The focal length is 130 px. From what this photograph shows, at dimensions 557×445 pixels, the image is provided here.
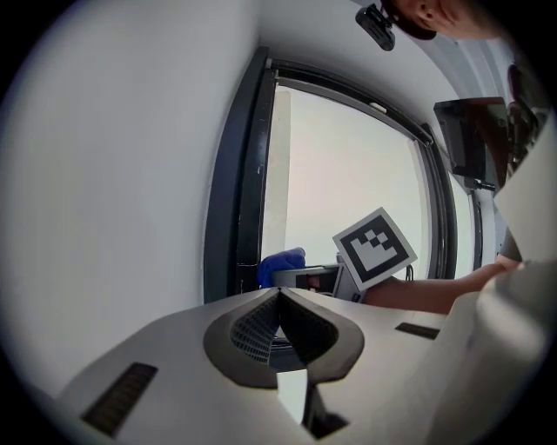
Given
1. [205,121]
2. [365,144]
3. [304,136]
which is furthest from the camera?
[365,144]

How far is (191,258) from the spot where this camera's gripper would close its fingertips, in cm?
12.1

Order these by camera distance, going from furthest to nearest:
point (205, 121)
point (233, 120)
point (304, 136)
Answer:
point (304, 136), point (233, 120), point (205, 121)

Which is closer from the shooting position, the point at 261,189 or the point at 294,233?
the point at 261,189

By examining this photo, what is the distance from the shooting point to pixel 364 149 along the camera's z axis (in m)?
0.392

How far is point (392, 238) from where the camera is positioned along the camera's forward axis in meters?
0.102

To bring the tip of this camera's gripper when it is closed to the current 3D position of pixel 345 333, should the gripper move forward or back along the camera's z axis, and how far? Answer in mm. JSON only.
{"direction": "back", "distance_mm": 64}

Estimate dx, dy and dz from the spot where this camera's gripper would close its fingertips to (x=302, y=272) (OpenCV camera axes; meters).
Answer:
(0.022, 0.011, 0.053)

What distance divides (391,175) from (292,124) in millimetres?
419

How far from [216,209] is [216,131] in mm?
122

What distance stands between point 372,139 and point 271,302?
2.089 feet

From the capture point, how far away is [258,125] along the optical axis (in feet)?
0.751

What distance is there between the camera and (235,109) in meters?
0.194

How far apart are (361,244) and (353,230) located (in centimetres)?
1.7

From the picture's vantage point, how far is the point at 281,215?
0.322 metres

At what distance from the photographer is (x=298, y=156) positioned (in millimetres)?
343

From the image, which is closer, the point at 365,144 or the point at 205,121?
the point at 205,121

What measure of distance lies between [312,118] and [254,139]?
0.286 metres

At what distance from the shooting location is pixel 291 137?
344 mm

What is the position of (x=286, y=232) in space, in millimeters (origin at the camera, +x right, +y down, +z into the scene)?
(19, 23, 322)

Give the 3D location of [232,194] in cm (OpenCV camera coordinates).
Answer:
(-6.7, -4.2, 18.3)

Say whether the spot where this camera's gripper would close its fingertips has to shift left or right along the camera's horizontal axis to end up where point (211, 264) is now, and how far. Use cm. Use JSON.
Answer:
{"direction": "left", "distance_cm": 10.3}

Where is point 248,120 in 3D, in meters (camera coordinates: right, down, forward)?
(-0.058, -0.194, 0.207)

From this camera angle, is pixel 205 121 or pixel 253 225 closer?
pixel 205 121

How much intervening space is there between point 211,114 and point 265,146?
0.112m

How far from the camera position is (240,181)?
209 mm

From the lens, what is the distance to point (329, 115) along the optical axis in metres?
0.379
